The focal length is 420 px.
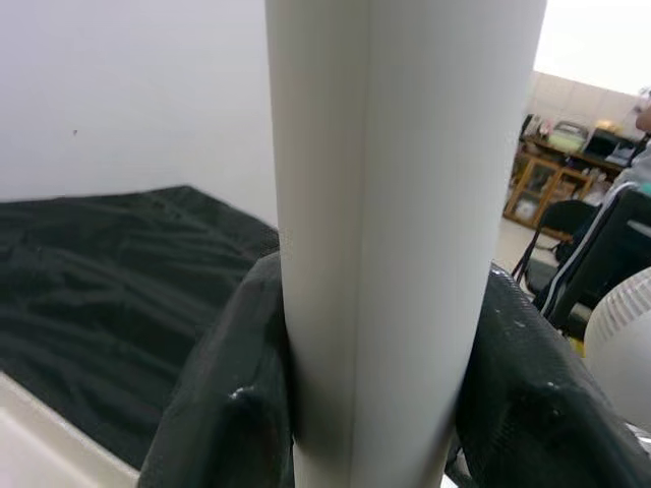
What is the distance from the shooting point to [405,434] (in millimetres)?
65

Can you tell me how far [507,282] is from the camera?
7.0 centimetres

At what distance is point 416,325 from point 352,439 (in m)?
0.023

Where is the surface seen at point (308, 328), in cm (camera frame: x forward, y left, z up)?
(6.0, 0.3, -1.3)

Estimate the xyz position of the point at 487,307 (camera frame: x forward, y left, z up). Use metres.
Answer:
(0.065, -0.025, -0.011)

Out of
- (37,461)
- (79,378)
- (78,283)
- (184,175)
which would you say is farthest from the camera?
(184,175)

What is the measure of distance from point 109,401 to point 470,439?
34.7 centimetres

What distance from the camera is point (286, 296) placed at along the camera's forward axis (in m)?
0.063

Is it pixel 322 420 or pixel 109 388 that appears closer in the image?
pixel 322 420

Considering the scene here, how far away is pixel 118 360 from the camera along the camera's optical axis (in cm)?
36.9

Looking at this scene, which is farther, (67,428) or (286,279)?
(67,428)

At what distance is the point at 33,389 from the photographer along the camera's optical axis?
0.319m

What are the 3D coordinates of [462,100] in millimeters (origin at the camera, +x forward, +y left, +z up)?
(53, -17, 18)

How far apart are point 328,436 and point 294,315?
0.022 metres

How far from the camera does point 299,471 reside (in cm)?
8.0

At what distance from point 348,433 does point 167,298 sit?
0.442m

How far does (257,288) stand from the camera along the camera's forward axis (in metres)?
0.068

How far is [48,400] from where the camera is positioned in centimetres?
31.5

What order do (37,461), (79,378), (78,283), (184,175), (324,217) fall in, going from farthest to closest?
(184,175)
(78,283)
(79,378)
(37,461)
(324,217)

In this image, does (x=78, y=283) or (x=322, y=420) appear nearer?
(x=322, y=420)

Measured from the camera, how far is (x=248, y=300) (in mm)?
66

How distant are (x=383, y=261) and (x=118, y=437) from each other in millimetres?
332
